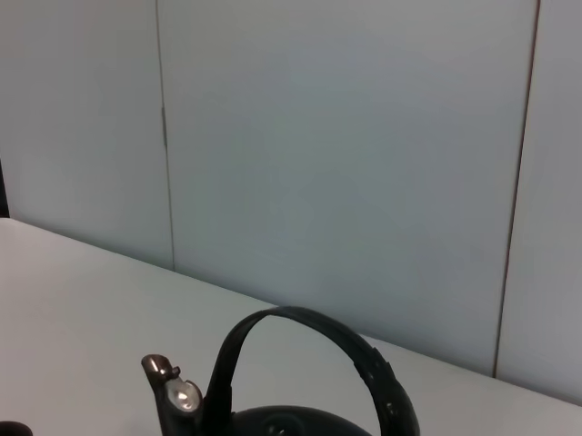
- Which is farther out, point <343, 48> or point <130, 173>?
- point <130, 173>
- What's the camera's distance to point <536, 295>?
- around 0.455 m
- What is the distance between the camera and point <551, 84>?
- around 0.408 m
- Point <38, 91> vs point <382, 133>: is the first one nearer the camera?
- no
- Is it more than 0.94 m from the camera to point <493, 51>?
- no
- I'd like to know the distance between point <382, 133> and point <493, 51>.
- around 0.114 m
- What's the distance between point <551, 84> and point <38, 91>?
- around 0.673 m
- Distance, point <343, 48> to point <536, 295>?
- around 0.269 m
